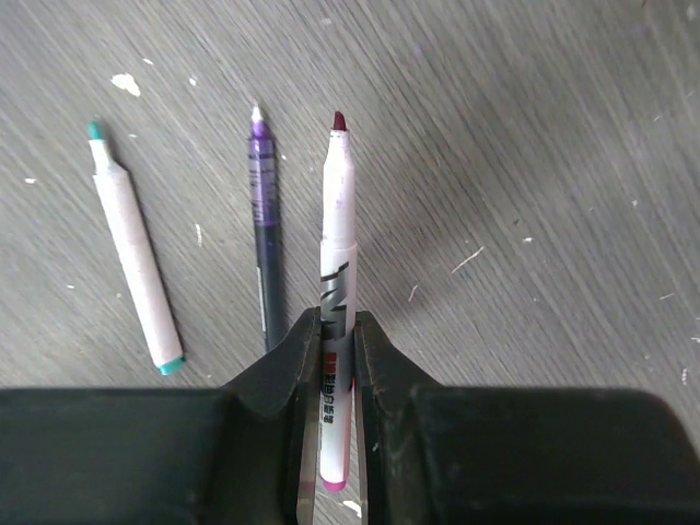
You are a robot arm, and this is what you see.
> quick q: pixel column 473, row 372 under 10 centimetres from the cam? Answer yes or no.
No.
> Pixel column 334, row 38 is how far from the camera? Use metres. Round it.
0.16 metres.
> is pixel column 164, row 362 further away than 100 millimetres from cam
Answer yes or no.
Yes.
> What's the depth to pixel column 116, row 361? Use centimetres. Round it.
21 centimetres.
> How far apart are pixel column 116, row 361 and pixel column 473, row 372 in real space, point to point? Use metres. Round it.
0.17 metres.
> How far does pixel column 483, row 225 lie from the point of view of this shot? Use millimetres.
173 millimetres.
